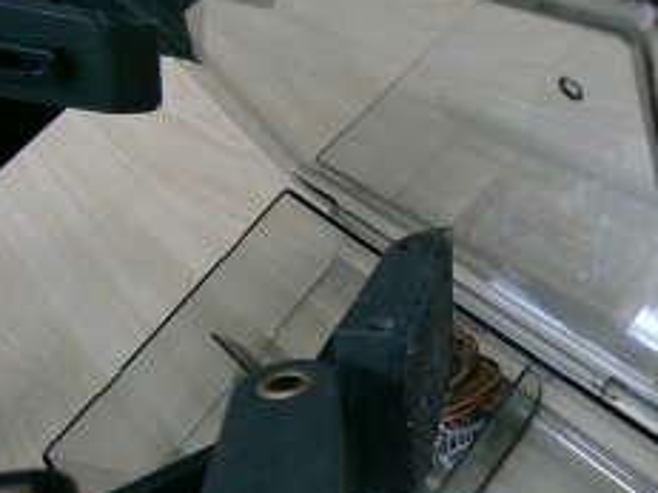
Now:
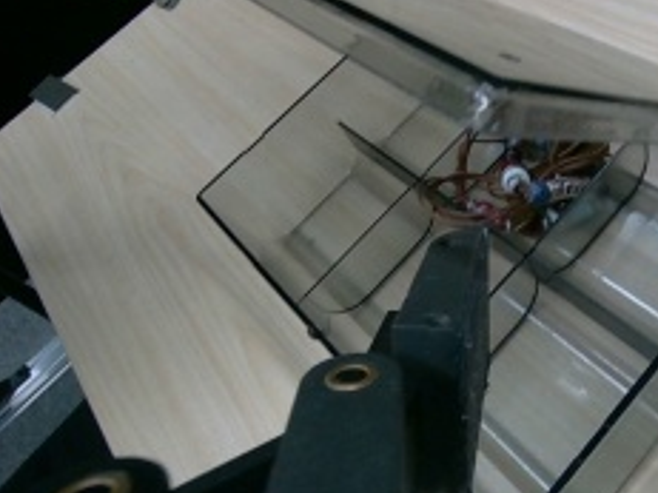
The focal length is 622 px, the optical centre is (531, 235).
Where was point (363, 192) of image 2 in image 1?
hidden
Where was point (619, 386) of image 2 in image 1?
out of view
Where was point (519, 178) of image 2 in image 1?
hidden
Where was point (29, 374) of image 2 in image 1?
out of view
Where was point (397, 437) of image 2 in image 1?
on the gripper
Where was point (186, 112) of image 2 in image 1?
[64, 283]
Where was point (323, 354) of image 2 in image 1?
out of view
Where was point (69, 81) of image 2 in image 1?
out of view
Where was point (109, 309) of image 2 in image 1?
out of view
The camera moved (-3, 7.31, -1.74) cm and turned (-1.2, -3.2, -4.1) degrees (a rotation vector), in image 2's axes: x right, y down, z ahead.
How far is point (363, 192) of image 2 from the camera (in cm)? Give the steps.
Match in image 1: hidden, so can't triangulate
Estimated depth ≈ 27.3 cm
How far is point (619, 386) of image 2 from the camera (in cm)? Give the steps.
Match in image 1: out of view, so can't triangulate
Estimated depth ≈ 19.2 cm
